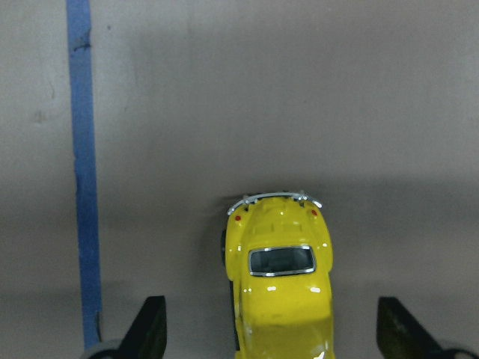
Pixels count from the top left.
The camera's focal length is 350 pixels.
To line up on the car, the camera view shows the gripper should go up.
